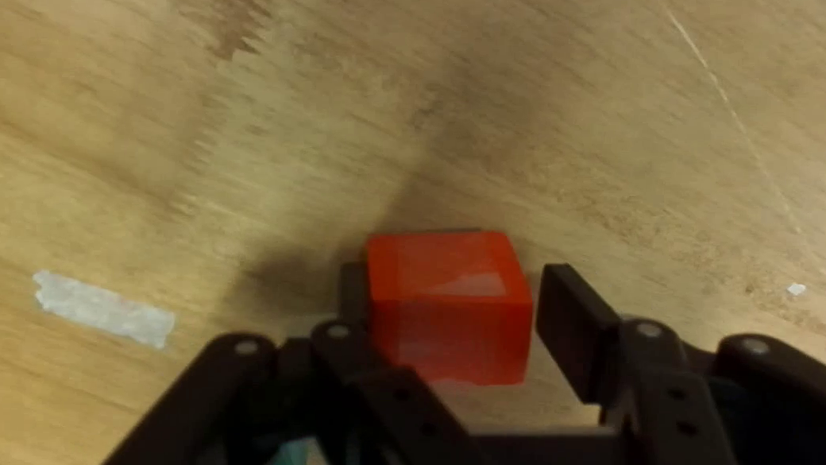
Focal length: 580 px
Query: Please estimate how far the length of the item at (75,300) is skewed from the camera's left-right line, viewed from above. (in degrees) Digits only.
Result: 23
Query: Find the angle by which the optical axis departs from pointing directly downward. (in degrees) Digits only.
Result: 16
